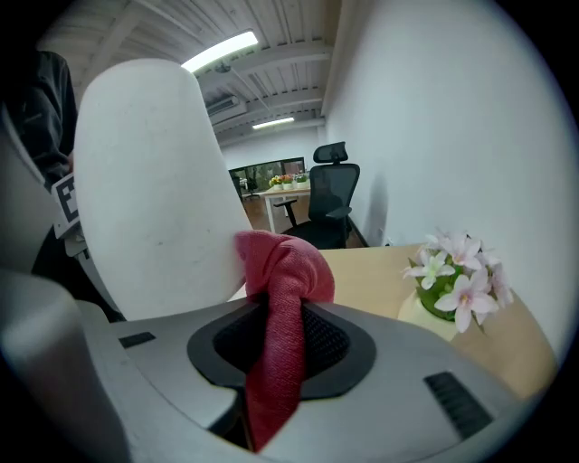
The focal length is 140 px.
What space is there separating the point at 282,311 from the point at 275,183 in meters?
1.77

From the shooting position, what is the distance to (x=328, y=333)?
2.49 inches

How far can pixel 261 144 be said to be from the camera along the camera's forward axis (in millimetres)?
4525

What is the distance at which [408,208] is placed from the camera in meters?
0.72

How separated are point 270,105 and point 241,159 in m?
2.40

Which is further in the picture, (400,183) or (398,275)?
(400,183)

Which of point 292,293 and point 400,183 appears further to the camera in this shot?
point 400,183

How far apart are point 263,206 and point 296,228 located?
2.89 meters

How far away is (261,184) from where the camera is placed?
530.3 cm

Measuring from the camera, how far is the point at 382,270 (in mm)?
337

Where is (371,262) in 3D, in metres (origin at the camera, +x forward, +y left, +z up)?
(0.376, -0.267, -0.103)

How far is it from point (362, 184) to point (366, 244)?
777 millimetres

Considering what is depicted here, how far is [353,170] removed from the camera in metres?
1.01

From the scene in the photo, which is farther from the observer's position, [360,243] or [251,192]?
[251,192]

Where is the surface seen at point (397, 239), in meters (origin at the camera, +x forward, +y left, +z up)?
(0.867, -0.857, -0.074)

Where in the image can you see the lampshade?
(149, 182)

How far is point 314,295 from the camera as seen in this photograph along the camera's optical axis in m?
0.10

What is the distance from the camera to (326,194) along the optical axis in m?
1.25

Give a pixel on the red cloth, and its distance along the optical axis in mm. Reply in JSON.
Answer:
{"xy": [288, 267], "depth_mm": 98}
